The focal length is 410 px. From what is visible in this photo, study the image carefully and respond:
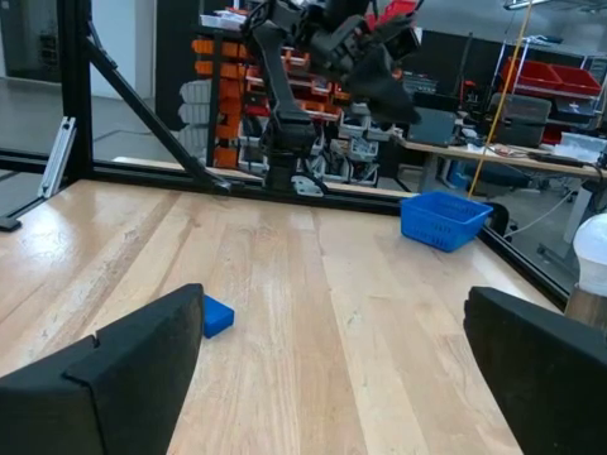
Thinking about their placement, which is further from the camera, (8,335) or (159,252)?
(159,252)

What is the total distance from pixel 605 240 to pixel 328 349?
0.266 meters

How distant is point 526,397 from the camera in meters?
0.082

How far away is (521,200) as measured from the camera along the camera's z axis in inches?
139.13

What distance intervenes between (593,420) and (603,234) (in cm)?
37.6

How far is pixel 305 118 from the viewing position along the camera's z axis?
0.720m

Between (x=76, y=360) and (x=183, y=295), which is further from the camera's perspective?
(x=183, y=295)

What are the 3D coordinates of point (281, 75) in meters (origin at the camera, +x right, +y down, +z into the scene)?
(-0.041, -0.275, 0.739)

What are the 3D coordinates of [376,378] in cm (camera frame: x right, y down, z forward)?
(6.3, 13.1, 35.5)

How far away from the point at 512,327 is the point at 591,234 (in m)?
0.367

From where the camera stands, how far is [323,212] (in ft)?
2.421

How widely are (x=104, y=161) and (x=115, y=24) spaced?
13.145 ft

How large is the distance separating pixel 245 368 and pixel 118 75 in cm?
55.7

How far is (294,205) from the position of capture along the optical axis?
29.58 inches

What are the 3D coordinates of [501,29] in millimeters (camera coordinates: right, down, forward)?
(1709, -1711, 3564)

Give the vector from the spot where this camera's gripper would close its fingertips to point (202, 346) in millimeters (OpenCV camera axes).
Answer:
(-97, 87, 251)

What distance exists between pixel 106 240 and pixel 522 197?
12.207 feet

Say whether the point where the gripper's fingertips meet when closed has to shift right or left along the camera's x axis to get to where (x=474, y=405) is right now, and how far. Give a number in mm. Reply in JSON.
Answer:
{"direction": "right", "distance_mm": 135}

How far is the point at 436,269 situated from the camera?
0.583m

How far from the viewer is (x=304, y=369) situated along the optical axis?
1.154ft

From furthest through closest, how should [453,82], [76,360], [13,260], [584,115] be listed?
[453,82] → [584,115] → [13,260] → [76,360]

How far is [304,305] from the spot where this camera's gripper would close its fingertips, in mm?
346

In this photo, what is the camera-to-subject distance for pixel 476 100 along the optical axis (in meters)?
3.340

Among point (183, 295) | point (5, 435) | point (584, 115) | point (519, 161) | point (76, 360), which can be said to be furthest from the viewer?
point (584, 115)

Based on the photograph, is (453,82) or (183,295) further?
(453,82)

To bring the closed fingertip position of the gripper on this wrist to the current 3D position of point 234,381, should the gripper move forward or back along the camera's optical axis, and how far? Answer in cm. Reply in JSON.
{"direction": "forward", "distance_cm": 21.9}

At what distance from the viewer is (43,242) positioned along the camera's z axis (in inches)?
19.33
